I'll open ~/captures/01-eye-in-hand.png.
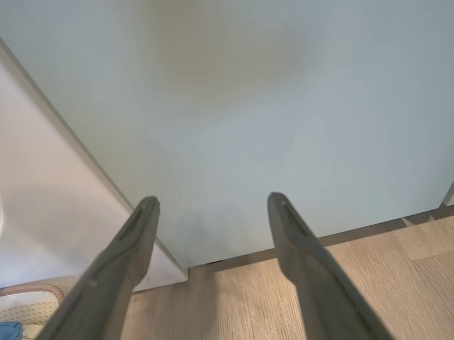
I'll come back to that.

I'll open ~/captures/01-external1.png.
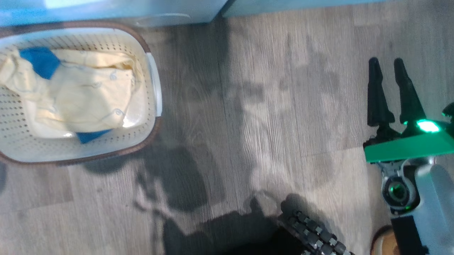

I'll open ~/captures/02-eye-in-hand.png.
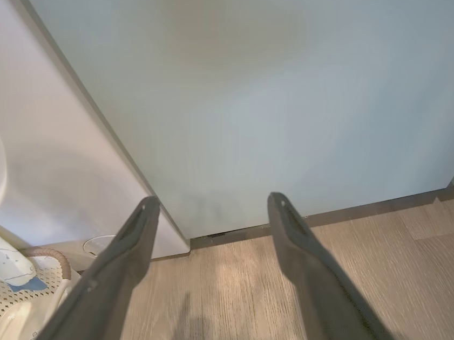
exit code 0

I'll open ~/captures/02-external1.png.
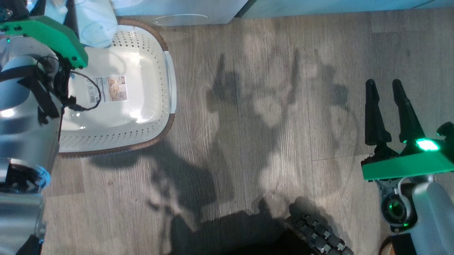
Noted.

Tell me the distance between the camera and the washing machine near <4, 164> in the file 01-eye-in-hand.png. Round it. Somewhere near 23 centimetres.
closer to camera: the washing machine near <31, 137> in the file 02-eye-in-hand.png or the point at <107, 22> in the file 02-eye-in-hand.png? the point at <107, 22> in the file 02-eye-in-hand.png
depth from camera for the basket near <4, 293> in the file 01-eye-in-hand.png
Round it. Around 40 centimetres.
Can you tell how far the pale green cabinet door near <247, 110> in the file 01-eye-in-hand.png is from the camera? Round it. The camera is 23 centimetres from the pale green cabinet door near <247, 110> in the file 01-eye-in-hand.png.
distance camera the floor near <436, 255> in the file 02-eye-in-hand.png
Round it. The floor near <436, 255> in the file 02-eye-in-hand.png sits about 44 centimetres away.
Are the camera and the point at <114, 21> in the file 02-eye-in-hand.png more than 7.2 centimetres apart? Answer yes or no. yes
